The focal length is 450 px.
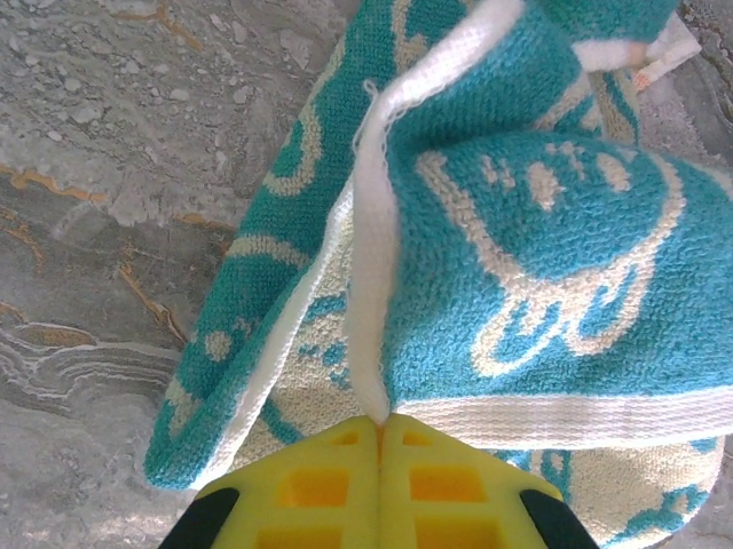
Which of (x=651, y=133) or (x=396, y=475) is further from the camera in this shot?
(x=651, y=133)

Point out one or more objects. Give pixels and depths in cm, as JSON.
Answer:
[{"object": "towel", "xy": [538, 287], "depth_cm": 8.4}]

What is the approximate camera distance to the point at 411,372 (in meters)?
0.091

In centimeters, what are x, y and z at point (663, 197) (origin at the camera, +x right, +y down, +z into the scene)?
(5.6, -1.5, 8.6)

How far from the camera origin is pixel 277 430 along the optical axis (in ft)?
0.373

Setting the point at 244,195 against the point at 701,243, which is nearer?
the point at 701,243

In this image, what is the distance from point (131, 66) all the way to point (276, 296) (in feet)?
0.230

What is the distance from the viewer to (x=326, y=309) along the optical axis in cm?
10.9

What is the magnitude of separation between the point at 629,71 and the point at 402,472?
143 millimetres

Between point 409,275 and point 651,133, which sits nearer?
point 409,275

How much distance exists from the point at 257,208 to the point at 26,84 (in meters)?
0.062

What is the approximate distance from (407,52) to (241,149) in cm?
5.2

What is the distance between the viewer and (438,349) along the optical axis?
0.088m

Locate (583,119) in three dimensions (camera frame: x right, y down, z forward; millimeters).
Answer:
(51, -38, 108)

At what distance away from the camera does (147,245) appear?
0.381 feet

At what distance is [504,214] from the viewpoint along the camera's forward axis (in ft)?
0.275

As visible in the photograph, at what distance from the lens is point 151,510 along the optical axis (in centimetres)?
11.8

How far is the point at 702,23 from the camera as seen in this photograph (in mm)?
175
